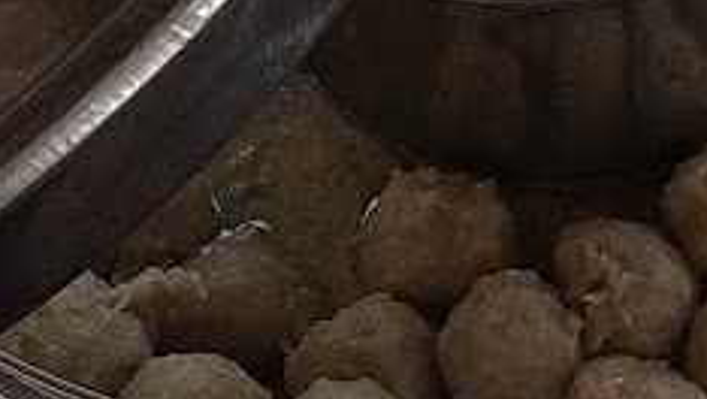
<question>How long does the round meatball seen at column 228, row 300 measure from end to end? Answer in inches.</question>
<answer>1.4 in</answer>
